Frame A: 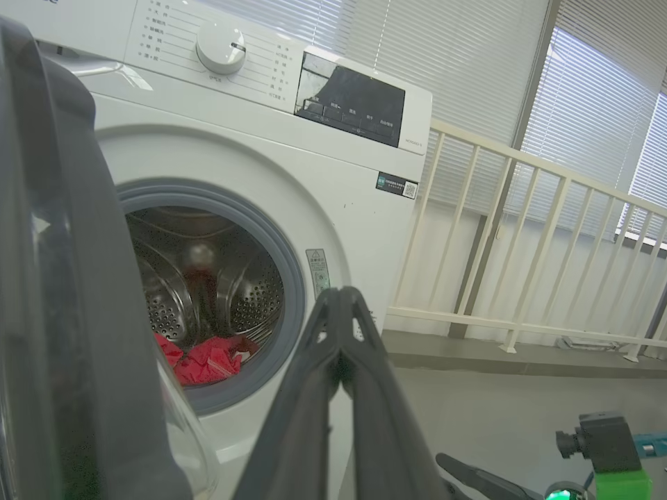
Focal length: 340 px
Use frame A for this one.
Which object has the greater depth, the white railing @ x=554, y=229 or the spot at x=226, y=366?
white railing @ x=554, y=229
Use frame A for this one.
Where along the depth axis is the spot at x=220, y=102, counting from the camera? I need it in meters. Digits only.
0.41
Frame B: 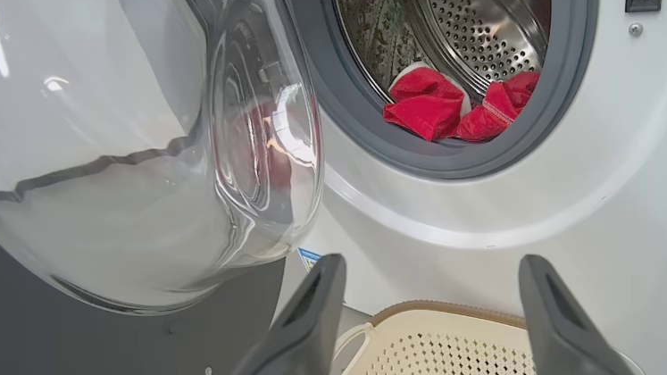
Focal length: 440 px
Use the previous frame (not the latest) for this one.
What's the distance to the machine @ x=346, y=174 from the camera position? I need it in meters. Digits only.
0.47
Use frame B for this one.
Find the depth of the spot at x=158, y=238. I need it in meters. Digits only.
0.28
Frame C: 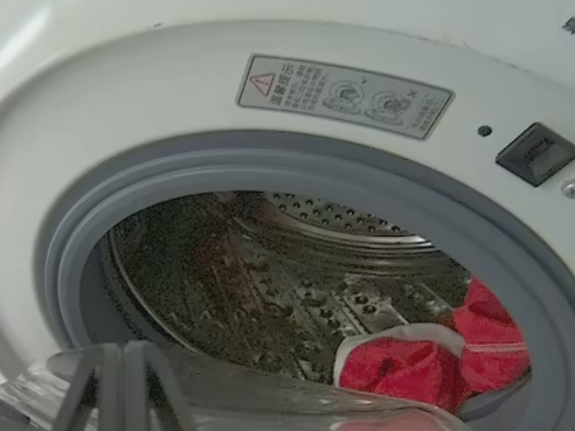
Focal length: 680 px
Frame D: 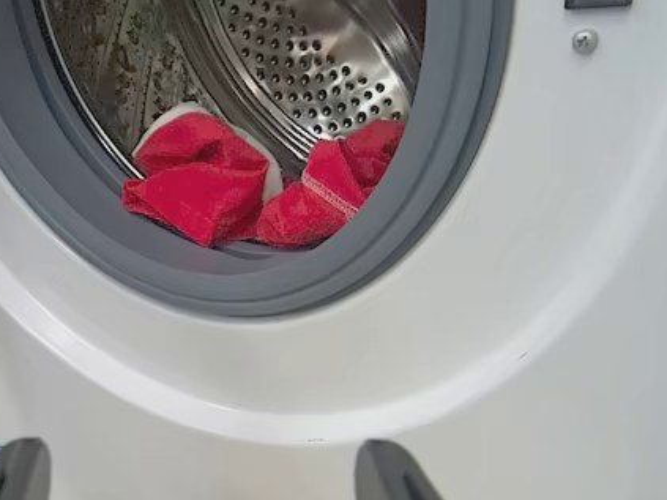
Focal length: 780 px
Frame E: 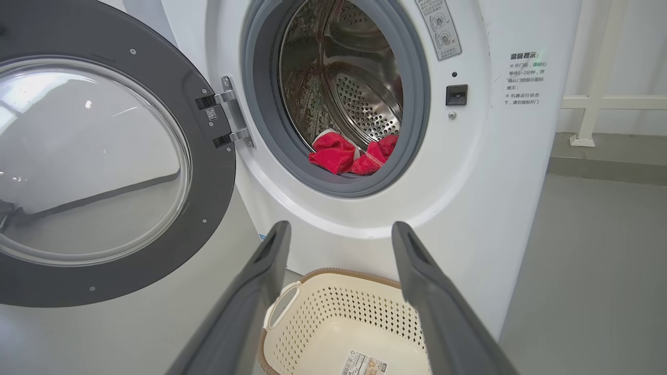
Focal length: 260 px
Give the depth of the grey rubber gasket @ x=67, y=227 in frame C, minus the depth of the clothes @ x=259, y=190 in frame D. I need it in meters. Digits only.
-0.14
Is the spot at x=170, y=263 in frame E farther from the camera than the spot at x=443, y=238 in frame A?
No
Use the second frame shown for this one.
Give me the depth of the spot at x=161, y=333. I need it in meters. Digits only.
0.30
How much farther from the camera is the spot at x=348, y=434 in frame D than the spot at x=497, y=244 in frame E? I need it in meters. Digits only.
0.10
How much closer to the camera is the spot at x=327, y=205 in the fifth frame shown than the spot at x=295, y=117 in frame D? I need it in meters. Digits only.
0.28
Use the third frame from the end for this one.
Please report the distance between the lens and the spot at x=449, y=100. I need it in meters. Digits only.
0.29
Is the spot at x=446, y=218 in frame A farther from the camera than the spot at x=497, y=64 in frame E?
Yes
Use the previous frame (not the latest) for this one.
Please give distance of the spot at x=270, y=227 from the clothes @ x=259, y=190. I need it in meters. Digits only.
0.03
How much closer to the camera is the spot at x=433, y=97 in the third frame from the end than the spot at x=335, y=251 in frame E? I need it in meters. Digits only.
0.26
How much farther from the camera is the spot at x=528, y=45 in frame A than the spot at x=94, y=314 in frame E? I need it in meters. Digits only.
0.94
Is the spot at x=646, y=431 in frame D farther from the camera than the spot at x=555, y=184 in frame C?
Yes
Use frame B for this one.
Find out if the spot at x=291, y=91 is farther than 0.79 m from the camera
No
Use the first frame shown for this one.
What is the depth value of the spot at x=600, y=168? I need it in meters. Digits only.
1.98
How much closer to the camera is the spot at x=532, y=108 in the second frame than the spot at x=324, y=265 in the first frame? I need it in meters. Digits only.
0.14
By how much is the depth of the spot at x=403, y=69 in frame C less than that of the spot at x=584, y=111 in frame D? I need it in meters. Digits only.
0.05
